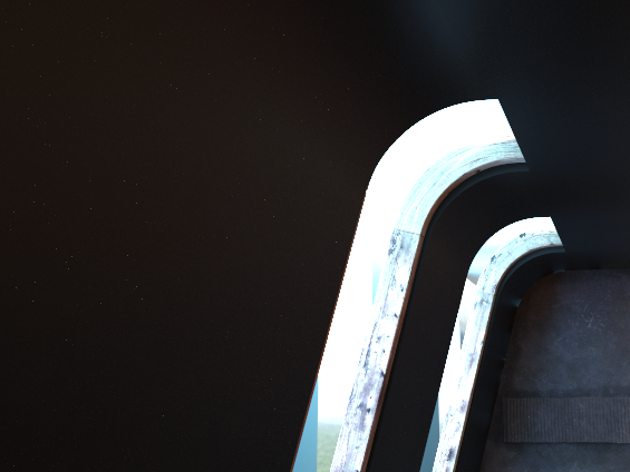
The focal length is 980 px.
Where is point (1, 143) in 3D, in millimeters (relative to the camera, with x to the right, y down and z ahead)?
(-681, -206, 2180)

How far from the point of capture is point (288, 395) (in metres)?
4.29

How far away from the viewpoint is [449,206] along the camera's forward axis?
20.0 feet

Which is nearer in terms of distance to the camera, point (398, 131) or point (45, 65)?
point (45, 65)

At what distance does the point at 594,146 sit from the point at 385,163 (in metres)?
2.79

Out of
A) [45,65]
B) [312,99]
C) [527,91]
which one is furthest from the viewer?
[527,91]

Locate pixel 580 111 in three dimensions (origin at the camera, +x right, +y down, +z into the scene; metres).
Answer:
(1.30, -0.61, 4.69)

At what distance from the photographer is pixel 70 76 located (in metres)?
2.34

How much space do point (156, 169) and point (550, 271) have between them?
806cm

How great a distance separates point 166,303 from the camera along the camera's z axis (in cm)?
307

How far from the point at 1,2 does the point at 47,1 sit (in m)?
0.15

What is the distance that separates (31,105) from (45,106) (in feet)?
0.16

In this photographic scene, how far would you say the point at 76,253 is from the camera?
8.37 feet

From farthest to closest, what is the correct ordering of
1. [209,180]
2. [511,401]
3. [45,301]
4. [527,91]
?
[511,401] > [527,91] > [209,180] > [45,301]

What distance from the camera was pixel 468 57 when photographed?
3986mm

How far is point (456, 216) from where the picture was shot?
636cm

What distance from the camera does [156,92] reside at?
2.71 metres

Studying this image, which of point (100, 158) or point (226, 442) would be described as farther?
point (226, 442)

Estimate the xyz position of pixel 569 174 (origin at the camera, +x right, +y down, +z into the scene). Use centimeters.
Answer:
(158, -38, 598)

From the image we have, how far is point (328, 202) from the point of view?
4.20 meters

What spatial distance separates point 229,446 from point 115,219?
1.41 m

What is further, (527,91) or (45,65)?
(527,91)

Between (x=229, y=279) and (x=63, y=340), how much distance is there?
928mm
